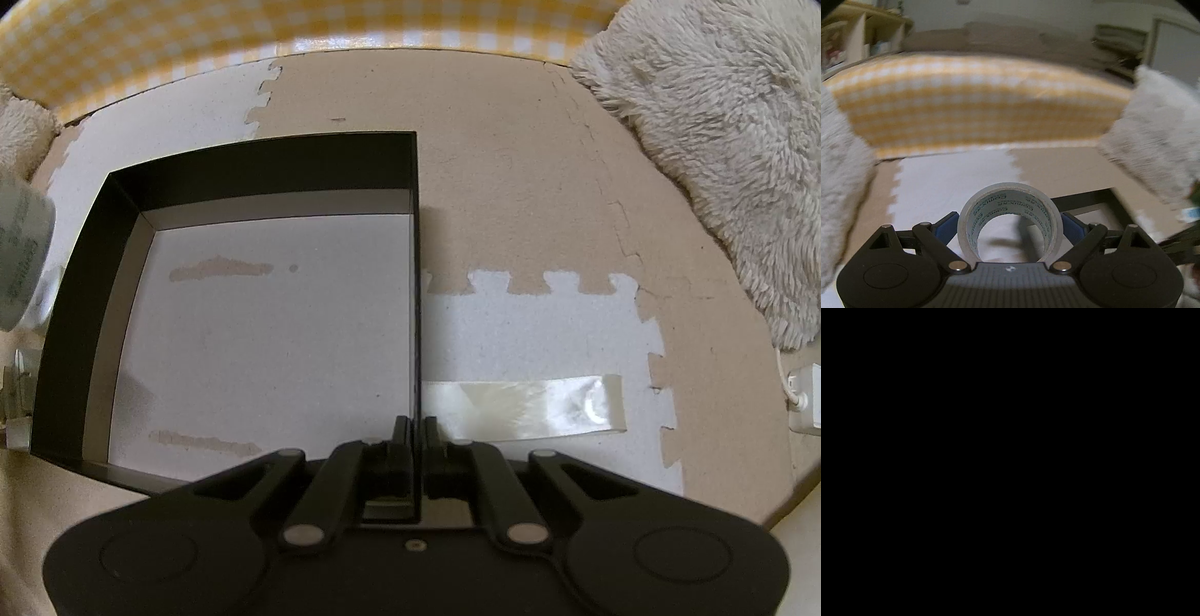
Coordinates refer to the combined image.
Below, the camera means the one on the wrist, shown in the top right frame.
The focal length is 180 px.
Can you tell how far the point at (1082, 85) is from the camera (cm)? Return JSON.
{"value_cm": 39.2}
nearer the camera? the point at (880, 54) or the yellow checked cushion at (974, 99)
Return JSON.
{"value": "yellow checked cushion at (974, 99)"}
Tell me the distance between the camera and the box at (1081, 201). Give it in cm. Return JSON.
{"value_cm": 30.3}
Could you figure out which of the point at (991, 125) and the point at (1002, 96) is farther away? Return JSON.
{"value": "point at (991, 125)"}
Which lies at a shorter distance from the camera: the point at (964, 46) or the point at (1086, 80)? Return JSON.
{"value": "point at (1086, 80)"}
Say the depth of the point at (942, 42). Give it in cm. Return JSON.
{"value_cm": 100.4}
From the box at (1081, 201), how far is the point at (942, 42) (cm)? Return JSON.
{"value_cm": 141.3}
